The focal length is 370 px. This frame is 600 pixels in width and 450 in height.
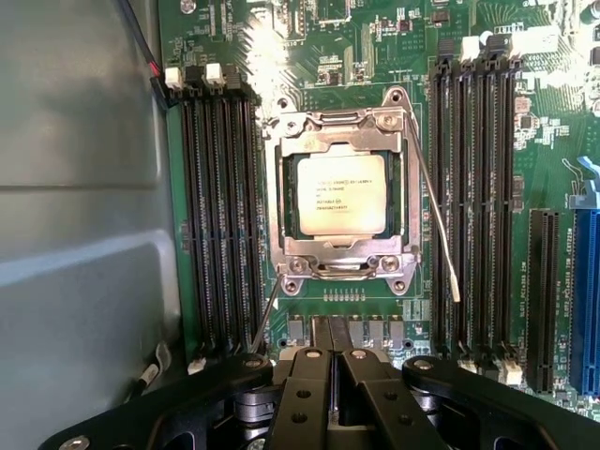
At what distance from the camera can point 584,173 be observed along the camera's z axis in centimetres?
17.2

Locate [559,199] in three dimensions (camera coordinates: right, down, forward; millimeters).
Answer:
(124, -14, 175)

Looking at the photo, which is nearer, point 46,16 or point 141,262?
point 46,16

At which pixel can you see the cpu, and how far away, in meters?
[341, 192], 0.179 meters

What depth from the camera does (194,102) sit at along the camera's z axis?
187mm

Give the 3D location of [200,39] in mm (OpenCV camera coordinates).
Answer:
(-51, -97, 187)

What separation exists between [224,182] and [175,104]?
4.6 centimetres

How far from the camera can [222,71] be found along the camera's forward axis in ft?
0.614

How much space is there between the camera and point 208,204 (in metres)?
0.194

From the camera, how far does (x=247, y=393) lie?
98mm

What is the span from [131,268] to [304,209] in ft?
0.278

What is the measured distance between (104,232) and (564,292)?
0.213 m

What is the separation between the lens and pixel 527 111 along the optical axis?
0.170 meters

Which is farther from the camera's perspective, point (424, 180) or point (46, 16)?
point (424, 180)

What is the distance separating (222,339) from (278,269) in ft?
0.166

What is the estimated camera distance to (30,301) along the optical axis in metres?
0.109

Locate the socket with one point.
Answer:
(339, 127)

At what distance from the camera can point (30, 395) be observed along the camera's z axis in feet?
0.356
